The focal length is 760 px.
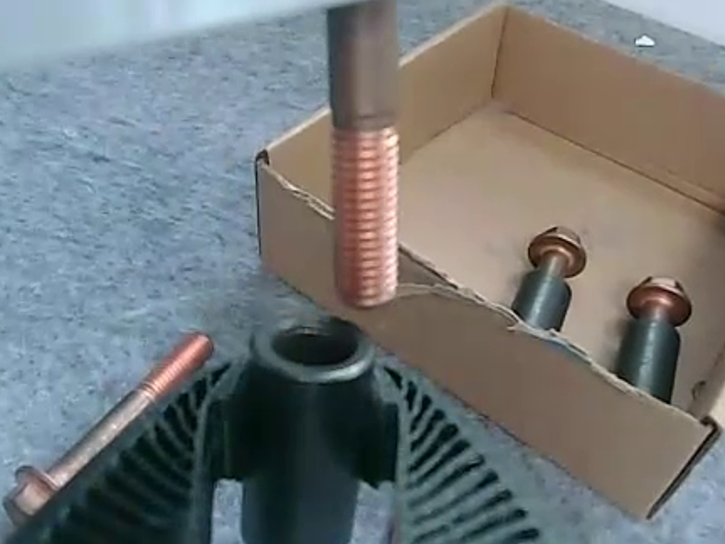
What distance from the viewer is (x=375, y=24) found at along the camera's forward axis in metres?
0.096

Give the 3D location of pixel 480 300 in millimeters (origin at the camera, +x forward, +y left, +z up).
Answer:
(210, -32, -8)

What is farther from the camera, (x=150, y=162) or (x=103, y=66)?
(x=103, y=66)

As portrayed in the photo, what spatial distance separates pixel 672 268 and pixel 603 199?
42 mm

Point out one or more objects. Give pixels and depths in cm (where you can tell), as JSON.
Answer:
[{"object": "spare bolt", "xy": [113, 432]}, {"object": "upright sleeve", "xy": [300, 443], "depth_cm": 10.5}]

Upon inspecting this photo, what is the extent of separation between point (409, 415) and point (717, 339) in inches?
7.98

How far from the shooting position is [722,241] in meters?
0.308

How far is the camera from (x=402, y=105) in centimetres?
30.1

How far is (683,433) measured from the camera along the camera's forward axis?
0.192 m

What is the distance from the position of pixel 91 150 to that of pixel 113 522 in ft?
0.854

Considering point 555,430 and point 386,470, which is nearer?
point 386,470

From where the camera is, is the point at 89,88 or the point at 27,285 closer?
the point at 27,285

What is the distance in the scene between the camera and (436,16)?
428 millimetres

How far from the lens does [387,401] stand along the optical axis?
0.108m

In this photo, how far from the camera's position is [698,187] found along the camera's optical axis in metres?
0.319

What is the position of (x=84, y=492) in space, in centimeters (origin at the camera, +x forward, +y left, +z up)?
(8.7, 3.2, -2.5)

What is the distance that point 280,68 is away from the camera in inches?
14.80
